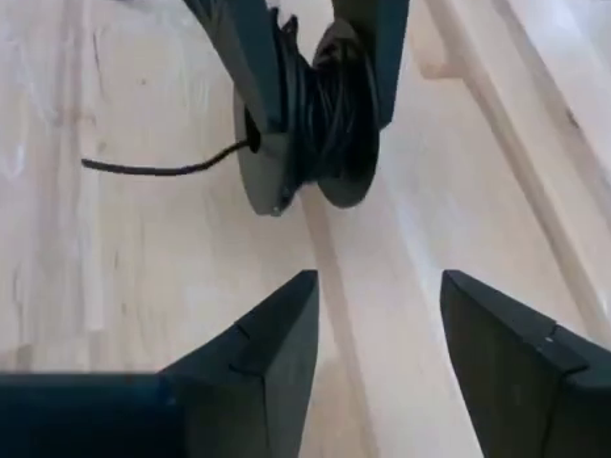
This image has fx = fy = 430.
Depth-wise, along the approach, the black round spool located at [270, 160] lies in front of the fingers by 34 mm.
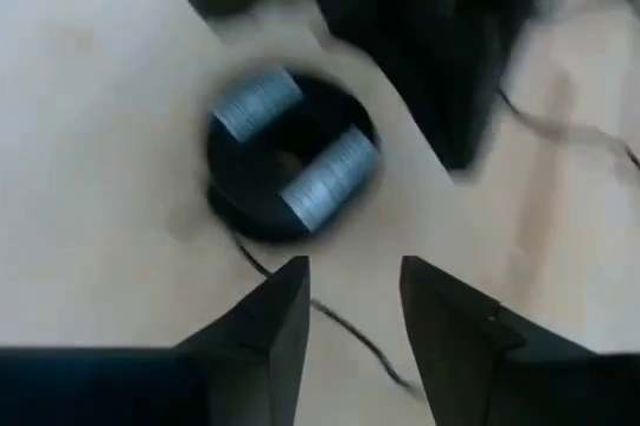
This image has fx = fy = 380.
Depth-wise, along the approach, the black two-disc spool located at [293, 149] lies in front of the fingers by 54 mm.
